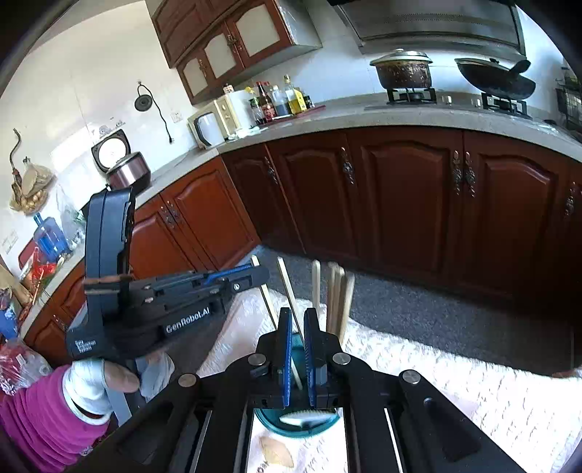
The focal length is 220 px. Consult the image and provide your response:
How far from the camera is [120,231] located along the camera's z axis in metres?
0.100

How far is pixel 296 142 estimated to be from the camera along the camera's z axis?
0.823m

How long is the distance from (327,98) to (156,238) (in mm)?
1257

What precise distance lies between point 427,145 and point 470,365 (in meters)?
0.609

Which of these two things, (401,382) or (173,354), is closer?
(401,382)

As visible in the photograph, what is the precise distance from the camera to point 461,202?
1.865ft

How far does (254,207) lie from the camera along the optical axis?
132.8 cm

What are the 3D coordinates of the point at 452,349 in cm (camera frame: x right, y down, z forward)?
(65.6, 37.1, 69.7)

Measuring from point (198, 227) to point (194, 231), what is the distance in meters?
0.033

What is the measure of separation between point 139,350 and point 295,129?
872mm

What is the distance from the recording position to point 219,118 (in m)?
1.163

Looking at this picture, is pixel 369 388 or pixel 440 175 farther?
pixel 440 175

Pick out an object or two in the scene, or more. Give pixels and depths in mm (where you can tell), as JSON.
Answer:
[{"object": "cup", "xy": [276, 426], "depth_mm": 197}, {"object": "thin chopstick", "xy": [289, 295]}]

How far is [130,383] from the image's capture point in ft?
0.347

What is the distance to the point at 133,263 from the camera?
3.049 feet

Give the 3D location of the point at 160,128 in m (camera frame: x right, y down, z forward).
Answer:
(-0.978, -0.971, 1.247)

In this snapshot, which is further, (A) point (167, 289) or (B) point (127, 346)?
(A) point (167, 289)

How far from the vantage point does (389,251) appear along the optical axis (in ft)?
3.045
